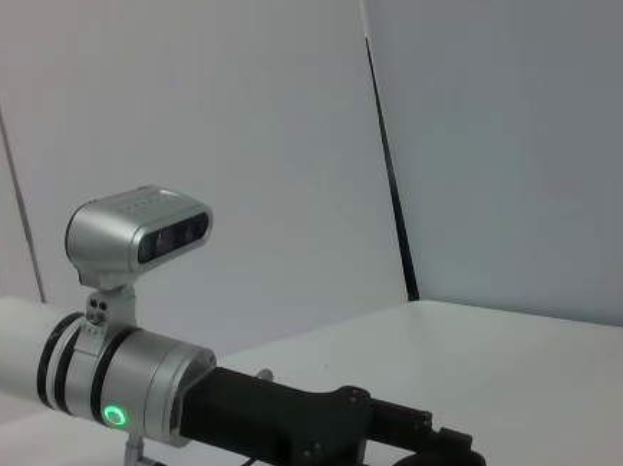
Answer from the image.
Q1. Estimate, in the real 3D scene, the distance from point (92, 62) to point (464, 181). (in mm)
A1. 383 mm

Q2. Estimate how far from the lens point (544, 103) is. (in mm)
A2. 766 mm

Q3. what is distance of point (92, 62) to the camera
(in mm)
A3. 829 mm

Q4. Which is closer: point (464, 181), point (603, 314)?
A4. point (603, 314)

